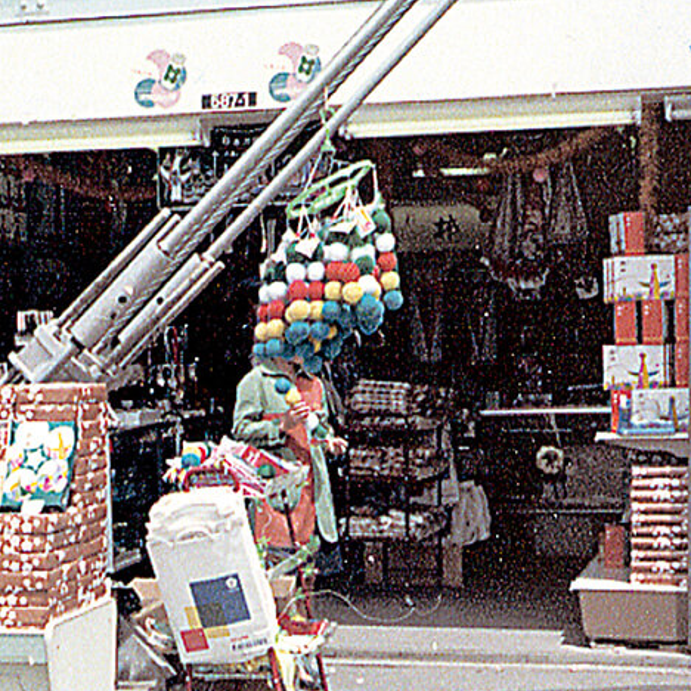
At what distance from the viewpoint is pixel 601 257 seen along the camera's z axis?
1109 cm

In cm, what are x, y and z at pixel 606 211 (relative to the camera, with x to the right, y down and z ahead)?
(193, -99, 1089)

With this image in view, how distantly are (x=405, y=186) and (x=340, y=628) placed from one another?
3844 millimetres

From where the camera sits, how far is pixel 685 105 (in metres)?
7.62

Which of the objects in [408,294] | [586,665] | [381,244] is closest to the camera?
[381,244]

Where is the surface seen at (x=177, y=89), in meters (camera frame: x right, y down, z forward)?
(-0.91, -1.39, 7.92)

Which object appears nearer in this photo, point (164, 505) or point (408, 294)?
point (164, 505)

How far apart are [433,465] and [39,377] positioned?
15.0 ft

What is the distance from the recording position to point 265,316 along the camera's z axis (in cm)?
641

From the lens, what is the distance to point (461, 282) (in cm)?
1131

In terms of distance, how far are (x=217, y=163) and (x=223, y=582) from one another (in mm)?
3233

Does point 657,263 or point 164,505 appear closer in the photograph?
point 164,505

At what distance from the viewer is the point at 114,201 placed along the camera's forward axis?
989 centimetres

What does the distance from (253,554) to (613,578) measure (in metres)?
3.10

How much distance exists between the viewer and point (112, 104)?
797 cm

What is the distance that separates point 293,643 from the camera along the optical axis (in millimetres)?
5937

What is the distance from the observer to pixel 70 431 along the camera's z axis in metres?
5.06

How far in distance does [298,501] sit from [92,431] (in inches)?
65.1

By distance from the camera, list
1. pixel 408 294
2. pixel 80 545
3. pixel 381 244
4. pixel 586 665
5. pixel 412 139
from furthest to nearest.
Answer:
pixel 408 294 → pixel 412 139 → pixel 586 665 → pixel 381 244 → pixel 80 545

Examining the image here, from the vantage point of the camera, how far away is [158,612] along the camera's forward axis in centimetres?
651

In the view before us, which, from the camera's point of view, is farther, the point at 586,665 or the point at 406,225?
the point at 406,225

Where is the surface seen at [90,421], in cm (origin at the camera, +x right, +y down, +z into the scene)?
(-92, 28, 523)

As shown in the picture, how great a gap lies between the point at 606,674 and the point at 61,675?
3.43m
